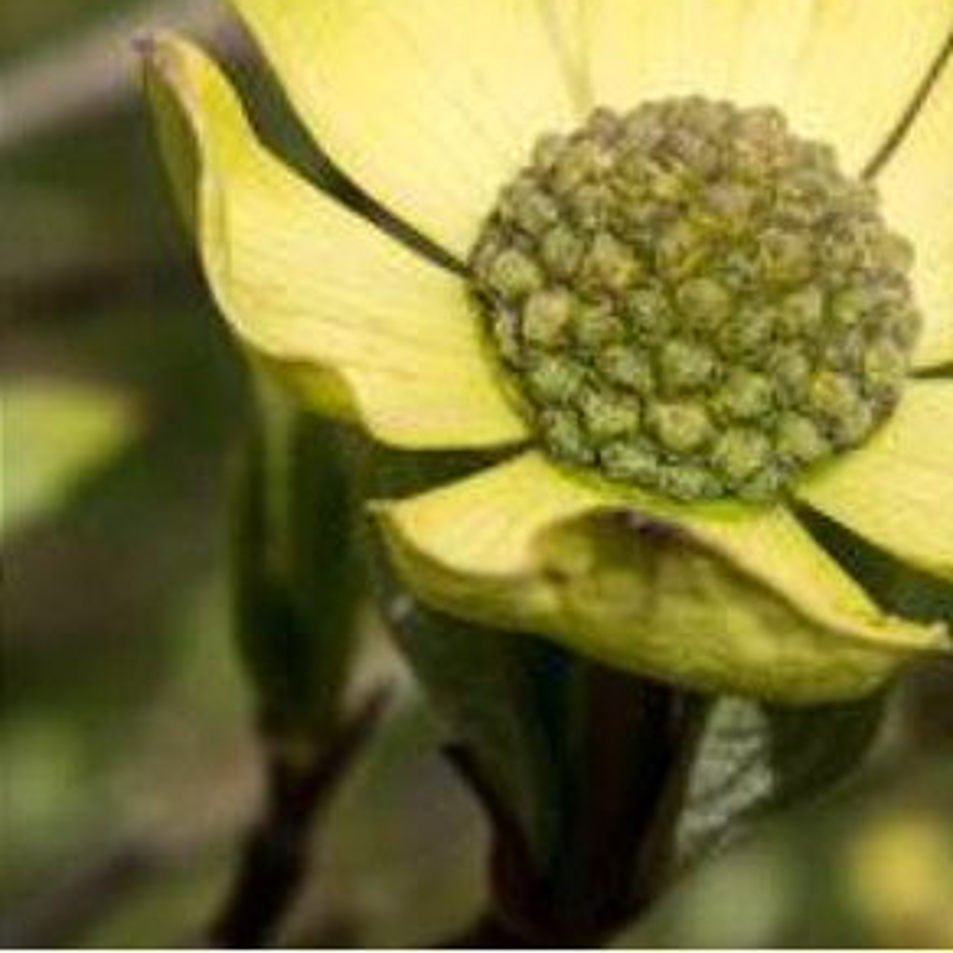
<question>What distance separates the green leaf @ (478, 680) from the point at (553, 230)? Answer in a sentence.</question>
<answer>The segment joining the green leaf @ (478, 680) and the point at (553, 230) has a length of 3.2 cm.</answer>
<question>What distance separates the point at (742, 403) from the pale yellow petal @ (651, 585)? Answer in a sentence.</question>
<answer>The segment joining the point at (742, 403) and the pale yellow petal @ (651, 585) has a length of 4.0 cm.</answer>
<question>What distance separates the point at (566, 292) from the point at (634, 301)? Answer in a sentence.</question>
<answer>The segment joining the point at (566, 292) and the point at (634, 301) has a length of 0.6 cm.</answer>
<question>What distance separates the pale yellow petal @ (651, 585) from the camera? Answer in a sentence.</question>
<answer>The camera sees the pale yellow petal @ (651, 585) at a depth of 20.5 cm.</answer>
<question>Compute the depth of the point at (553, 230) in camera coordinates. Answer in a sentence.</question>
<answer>From where the picture was taken, the point at (553, 230) is about 25.3 cm away.</answer>
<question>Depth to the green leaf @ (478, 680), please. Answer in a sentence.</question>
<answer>The distance from the camera to the green leaf @ (478, 680) comes out to 22.9 cm.</answer>
